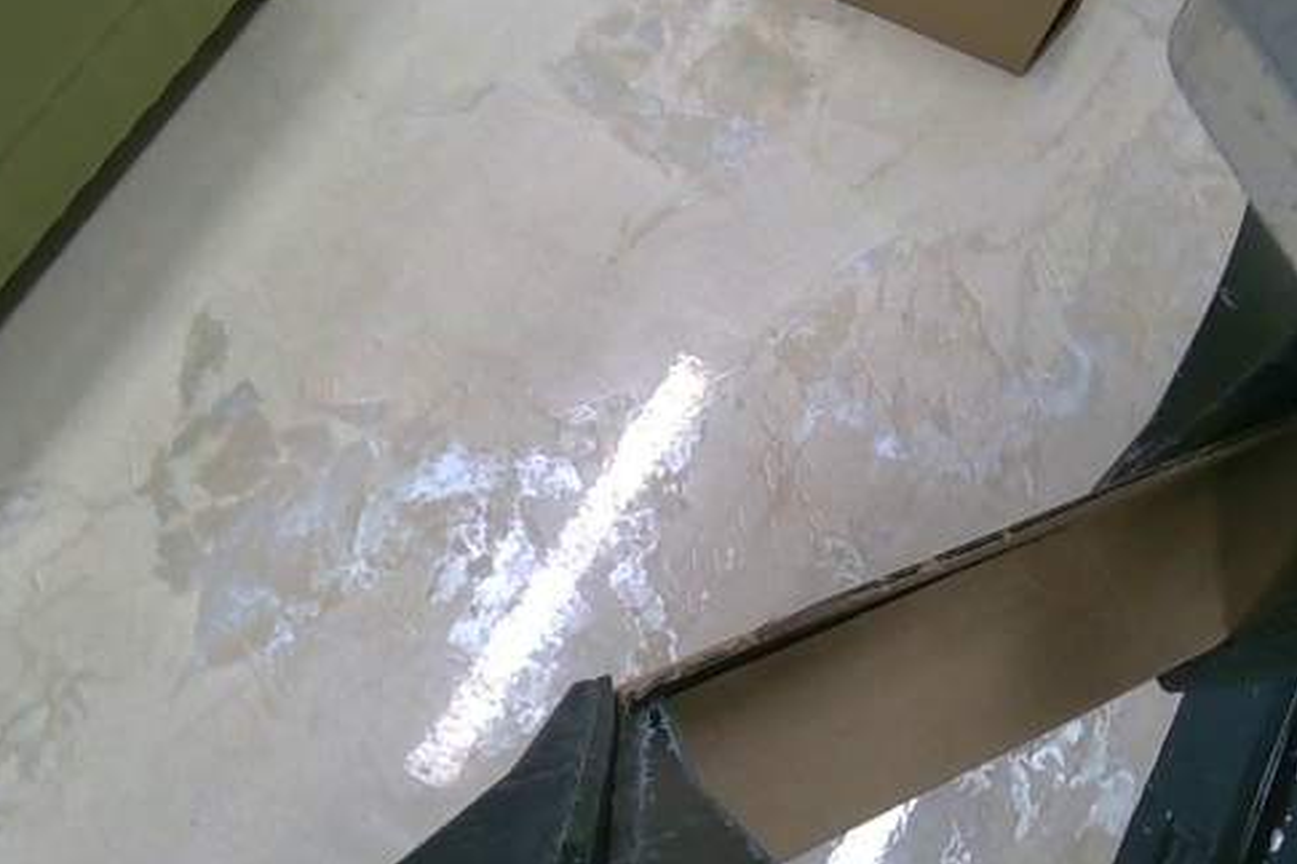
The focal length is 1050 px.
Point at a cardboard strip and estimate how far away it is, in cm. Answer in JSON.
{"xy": [816, 720], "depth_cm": 15.7}
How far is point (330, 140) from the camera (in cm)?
36.1
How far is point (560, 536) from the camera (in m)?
0.329
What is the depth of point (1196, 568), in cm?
18.0
